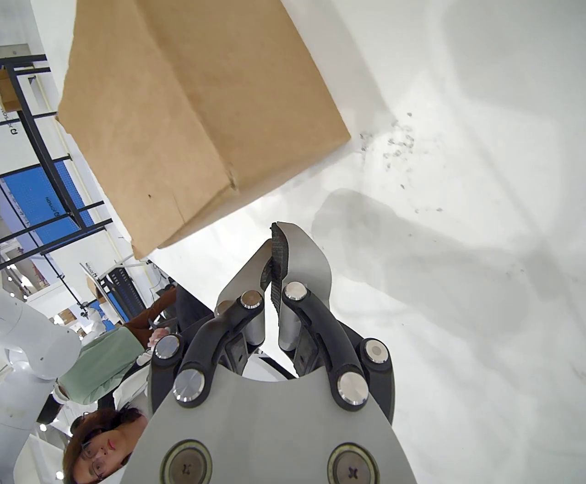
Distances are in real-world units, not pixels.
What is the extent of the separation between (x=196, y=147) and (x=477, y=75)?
0.097 metres

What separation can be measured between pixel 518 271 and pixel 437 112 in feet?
0.243

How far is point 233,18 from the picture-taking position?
74mm

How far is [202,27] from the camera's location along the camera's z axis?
0.215 feet

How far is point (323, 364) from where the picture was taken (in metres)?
0.066

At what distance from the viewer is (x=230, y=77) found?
0.226 feet

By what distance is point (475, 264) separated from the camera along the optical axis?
0.308ft

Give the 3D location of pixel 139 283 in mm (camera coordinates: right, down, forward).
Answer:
(-2150, 724, 3267)

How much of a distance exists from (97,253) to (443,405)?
4745 millimetres

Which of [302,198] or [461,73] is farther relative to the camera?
[302,198]

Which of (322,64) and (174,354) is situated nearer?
(174,354)

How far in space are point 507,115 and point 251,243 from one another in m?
0.180

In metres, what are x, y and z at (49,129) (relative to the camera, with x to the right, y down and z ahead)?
(-3.393, -1.531, 2.958)

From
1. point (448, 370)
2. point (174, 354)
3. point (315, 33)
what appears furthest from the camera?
point (448, 370)

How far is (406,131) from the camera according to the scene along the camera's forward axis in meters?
0.089

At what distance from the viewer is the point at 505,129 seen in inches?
2.71

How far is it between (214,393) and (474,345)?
13.4 cm

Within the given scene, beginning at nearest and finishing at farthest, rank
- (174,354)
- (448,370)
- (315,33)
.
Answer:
(174,354) → (315,33) → (448,370)

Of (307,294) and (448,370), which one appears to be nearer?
(307,294)

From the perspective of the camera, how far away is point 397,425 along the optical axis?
187 mm

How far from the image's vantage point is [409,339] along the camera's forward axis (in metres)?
0.137

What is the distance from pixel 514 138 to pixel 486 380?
0.130 metres

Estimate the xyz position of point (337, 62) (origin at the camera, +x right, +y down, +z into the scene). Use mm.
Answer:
(24, -76, 94)
